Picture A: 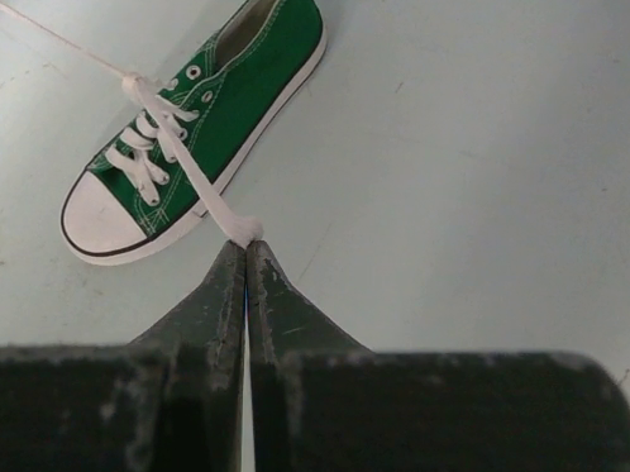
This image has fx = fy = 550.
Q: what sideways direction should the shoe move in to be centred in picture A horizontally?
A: right
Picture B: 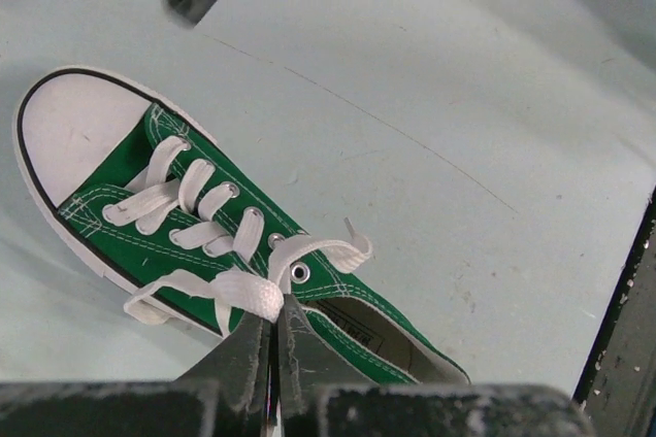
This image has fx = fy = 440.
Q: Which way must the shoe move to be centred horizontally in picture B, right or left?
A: right
